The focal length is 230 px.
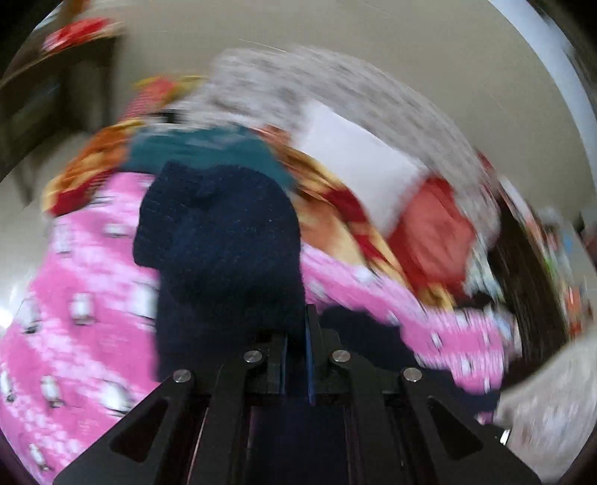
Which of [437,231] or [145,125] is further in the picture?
[437,231]

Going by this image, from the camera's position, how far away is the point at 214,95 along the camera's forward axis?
2.039ft

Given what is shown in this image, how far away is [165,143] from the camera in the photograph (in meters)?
0.419

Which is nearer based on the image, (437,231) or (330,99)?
(330,99)

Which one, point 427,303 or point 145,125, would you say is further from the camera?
point 427,303

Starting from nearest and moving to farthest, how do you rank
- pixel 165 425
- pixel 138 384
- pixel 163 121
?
pixel 165 425
pixel 138 384
pixel 163 121

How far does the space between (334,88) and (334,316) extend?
65.8 centimetres

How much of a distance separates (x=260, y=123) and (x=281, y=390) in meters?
0.717

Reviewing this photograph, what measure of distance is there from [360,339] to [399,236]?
1.611 feet

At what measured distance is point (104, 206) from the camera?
299 millimetres

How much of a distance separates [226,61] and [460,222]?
3.312 feet

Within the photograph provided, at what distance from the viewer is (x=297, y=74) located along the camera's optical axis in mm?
578

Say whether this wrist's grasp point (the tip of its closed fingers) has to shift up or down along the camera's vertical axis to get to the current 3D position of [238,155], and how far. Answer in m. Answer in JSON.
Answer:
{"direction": "up", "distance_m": 0.271}

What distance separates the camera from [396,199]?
673 millimetres

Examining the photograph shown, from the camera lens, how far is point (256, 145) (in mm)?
553

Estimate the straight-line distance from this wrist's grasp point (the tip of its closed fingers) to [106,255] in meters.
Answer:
0.276

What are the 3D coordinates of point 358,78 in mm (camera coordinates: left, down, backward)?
(-198, -552, -562)

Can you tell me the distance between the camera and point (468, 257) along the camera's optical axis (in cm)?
66.2

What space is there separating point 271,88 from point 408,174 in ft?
1.714

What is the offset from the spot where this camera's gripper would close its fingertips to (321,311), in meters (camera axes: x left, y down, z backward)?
(-0.044, 0.071, -0.258)

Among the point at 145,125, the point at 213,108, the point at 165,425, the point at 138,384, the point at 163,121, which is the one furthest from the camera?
the point at 213,108

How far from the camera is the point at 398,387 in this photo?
0.061m

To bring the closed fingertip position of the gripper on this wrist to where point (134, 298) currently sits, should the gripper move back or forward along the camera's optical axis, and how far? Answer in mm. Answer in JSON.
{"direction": "forward", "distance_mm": 104}

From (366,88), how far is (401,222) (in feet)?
1.524

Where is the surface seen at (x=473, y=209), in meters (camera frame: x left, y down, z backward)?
(-0.730, -0.169, -0.732)

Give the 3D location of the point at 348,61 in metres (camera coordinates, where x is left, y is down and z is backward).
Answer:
(-0.168, -0.618, -0.545)

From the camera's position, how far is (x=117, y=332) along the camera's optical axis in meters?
0.218
